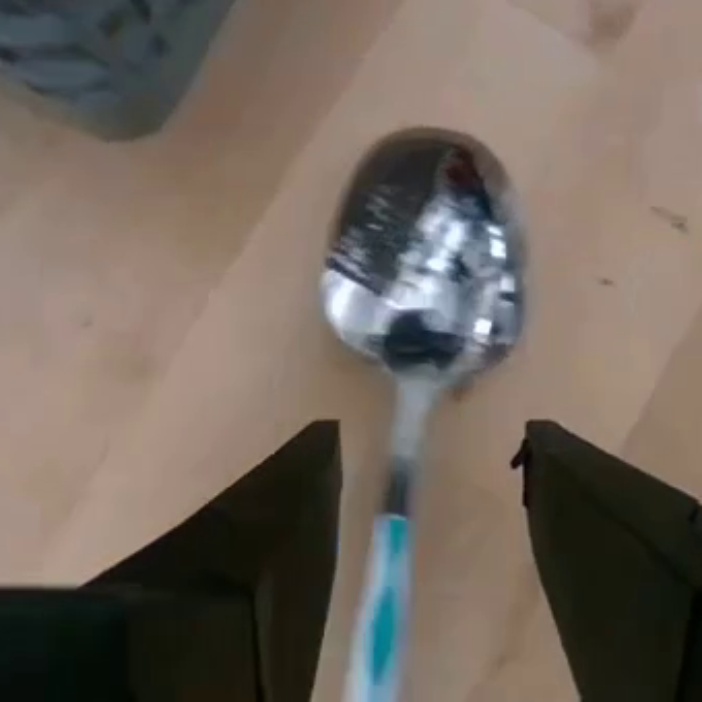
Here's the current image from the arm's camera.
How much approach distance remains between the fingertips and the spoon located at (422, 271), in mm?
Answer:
30
